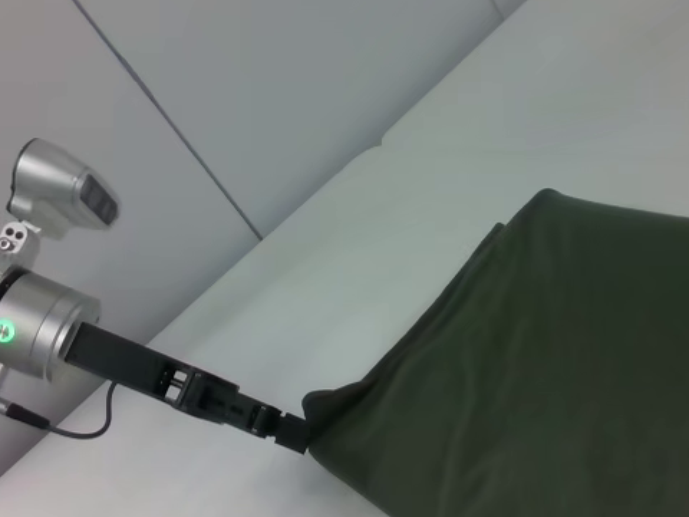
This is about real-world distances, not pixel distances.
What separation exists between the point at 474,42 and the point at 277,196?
0.981 feet

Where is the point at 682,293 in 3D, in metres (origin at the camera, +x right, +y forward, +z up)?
(0.181, 0.468, -0.019)

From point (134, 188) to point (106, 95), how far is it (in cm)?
9.3

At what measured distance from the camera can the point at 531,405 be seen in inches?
18.40

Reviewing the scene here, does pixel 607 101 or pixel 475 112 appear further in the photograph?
pixel 475 112

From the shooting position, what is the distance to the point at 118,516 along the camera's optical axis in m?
0.646

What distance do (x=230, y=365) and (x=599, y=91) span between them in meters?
0.383

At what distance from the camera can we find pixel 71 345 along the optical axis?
0.456m

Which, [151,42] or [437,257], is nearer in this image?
[437,257]

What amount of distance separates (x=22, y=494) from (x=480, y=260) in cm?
46.3

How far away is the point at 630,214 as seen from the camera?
550mm

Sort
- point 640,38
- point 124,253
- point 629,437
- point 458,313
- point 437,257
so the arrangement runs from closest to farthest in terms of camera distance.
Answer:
point 629,437 → point 458,313 → point 437,257 → point 640,38 → point 124,253

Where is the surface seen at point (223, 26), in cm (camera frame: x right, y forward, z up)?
(-12.1, 87.0, 23.2)

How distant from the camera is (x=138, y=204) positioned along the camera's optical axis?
867 mm

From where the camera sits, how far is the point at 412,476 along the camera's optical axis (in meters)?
0.480

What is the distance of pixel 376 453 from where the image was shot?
0.512 m

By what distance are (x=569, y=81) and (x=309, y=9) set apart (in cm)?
29.1

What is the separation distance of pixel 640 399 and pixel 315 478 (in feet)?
0.678

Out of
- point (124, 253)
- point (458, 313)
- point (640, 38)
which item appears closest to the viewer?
point (458, 313)

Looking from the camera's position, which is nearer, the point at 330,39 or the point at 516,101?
the point at 516,101

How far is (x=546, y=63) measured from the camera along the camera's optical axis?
2.727ft

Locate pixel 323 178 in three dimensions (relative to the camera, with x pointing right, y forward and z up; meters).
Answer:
(-0.023, 0.953, 0.088)

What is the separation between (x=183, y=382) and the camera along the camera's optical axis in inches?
18.62
